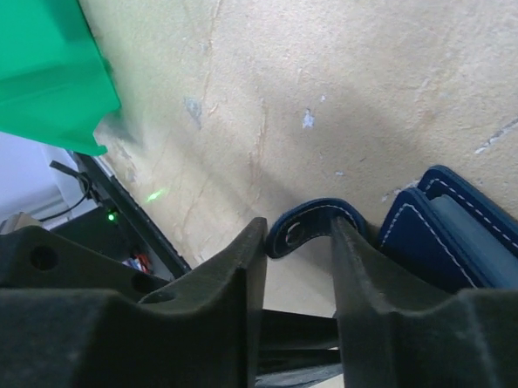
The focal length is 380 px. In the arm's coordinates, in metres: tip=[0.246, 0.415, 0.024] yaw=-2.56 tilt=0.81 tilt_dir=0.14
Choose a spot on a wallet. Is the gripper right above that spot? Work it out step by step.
Wallet: at (449, 235)
Going straight down, the gripper lands at: (303, 220)
Offset right in the image ≈ 0.056 m
Offset up in the image ≈ 0.028 m, after correcting for the viewing angle (in raw pixels, the point is below the landing spot)
Image right, in the arm's axes = (cos(yaw), sin(yaw)) = (cos(-2.56), sin(-2.56)) = (-0.836, -0.549)
Image up, in the arm's axes = (-sin(yaw), cos(yaw)) = (0.549, -0.836)
Move = offset right · image right + offset up · image up = 0.056 · (-0.836, -0.549) + 0.028 · (0.549, -0.836) = (-0.031, -0.054) m
Target = tip + move = (0.246, 0.415) + (-0.031, -0.054) = (0.215, 0.361) m
Distance to move = √((-0.031)² + (-0.054)²) = 0.062 m
Lined up (within 0.02 m)? 0.062 ≥ 0.02, so no
